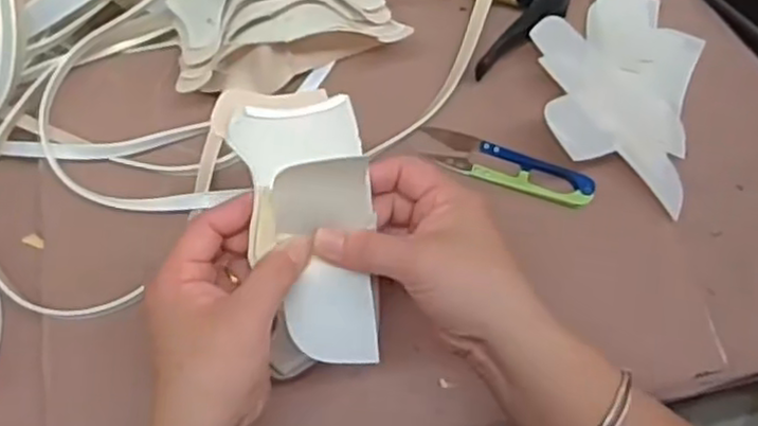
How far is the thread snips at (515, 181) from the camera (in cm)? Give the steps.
Edges: (421, 130), (595, 189)
Actual size ≈ 12.3 cm
Apparent size = √((595 - 421)² + (189 - 130)²) = 184 px
Focal length ≈ 740 px
Distance from the camera = focal length × actual size / apparent size = 740 × 12.3 / 184 = 49.5 cm
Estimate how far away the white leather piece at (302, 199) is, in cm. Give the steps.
Edges: (291, 108), (328, 363)
Actual size ≈ 12.9 cm
Apparent size = √((328 - 291)² + (363 - 108)²) = 258 px
Distance from the camera = focal length × actual size / apparent size = 740 × 12.9 / 258 = 37.0 cm
